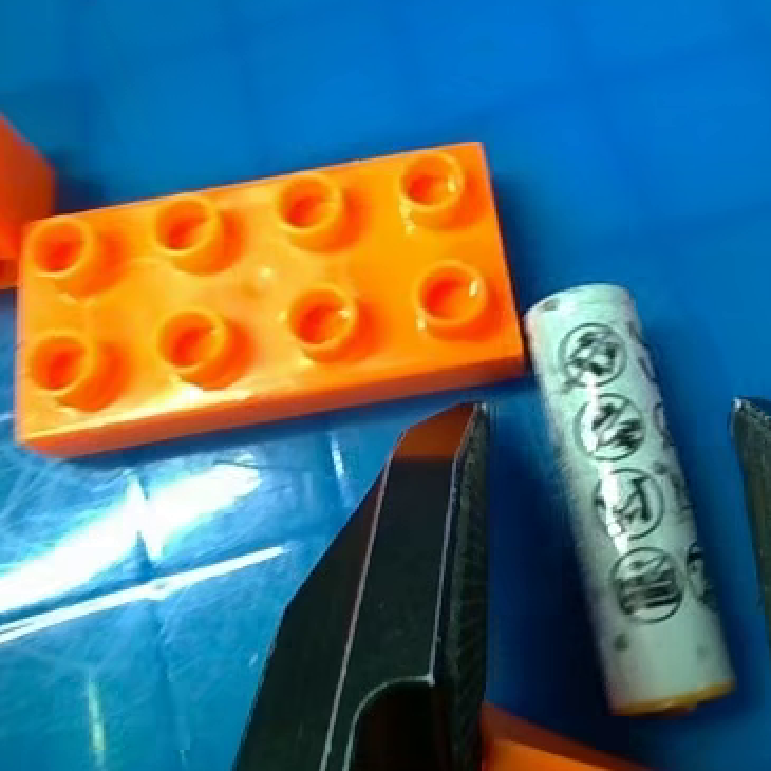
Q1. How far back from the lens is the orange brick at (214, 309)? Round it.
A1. 10 centimetres

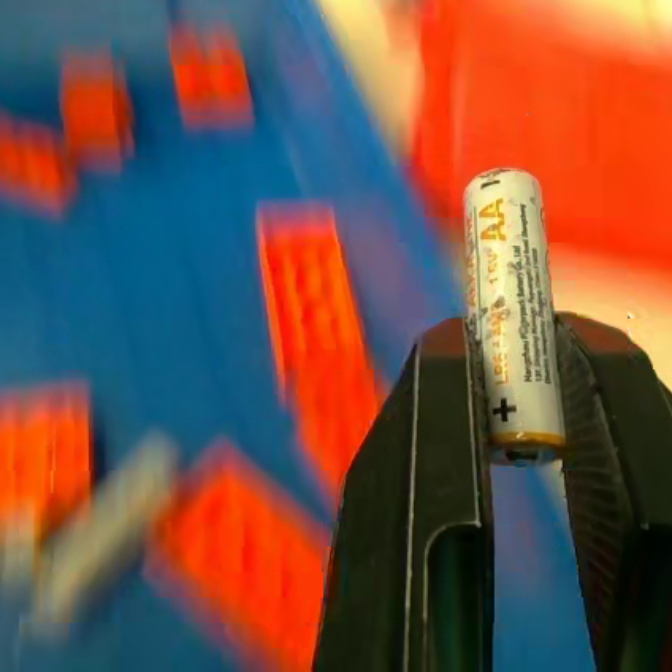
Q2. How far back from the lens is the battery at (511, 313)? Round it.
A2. 9 centimetres

